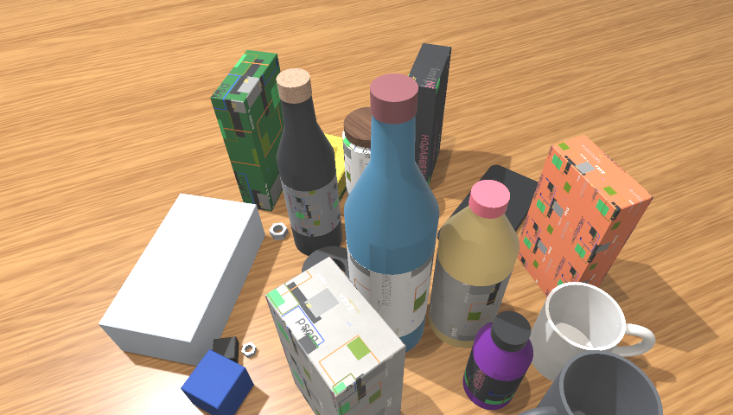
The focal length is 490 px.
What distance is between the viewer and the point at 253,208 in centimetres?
56.4

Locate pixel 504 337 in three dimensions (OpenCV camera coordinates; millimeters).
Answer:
(109, 103, 388)

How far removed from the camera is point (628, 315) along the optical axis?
528 millimetres

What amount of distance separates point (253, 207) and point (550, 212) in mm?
323

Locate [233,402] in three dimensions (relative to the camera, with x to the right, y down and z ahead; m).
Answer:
(-0.124, 0.182, 0.457)

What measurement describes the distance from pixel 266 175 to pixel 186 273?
15.7cm

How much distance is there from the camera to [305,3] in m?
1.020

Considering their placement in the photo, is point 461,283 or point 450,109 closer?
point 461,283

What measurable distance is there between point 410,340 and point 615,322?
0.192 meters

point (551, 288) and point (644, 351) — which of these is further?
point (551, 288)

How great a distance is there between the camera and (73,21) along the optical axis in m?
0.992

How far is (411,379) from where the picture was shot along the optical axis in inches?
19.18

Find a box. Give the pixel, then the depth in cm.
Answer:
(186, 280), 50.0 cm

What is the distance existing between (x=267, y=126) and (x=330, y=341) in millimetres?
320

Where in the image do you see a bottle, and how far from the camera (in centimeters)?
(498,360), 40.2 centimeters

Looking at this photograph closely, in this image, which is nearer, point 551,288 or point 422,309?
point 422,309

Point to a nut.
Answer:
(277, 227)

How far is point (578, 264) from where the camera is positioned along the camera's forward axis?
0.472 metres

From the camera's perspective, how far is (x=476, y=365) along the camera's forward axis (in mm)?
424

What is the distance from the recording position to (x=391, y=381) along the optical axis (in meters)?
0.361
